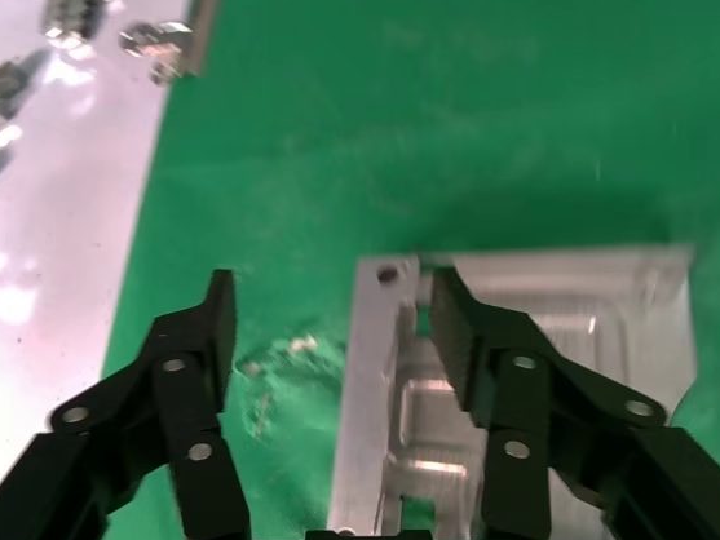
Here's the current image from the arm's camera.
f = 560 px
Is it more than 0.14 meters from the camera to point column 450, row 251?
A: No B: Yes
B
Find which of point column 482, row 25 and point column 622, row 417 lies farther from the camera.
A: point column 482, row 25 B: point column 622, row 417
A
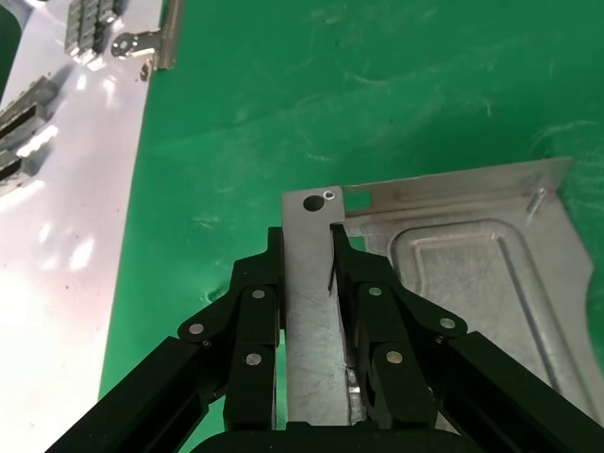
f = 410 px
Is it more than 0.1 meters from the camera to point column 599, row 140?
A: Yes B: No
A
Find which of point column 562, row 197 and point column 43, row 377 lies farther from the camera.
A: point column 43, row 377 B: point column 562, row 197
A
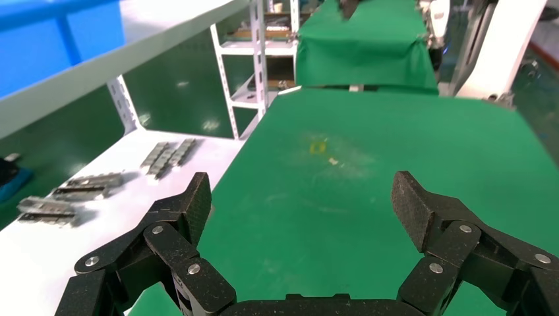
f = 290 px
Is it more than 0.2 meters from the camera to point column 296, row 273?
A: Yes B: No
A
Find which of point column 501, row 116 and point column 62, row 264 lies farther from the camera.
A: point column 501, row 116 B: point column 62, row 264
A
